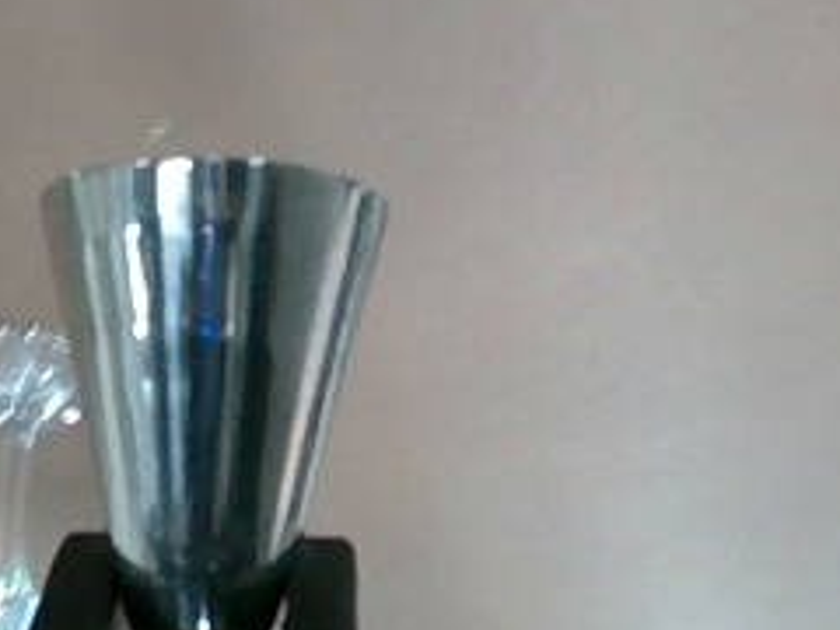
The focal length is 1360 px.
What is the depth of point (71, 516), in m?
0.611
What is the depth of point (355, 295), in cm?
16.0
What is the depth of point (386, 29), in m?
0.404
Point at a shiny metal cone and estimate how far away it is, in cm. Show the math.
Position in the image: (211, 271)
Edges: (124, 564), (225, 160)
Apparent size = sqrt((225 - 124)**2 + (564 - 160)**2) = 416 px
Real size ~ 4.6 cm
Distance = focal length * real size / apparent size = 1360 * 4.6 / 416 = 15.0 cm
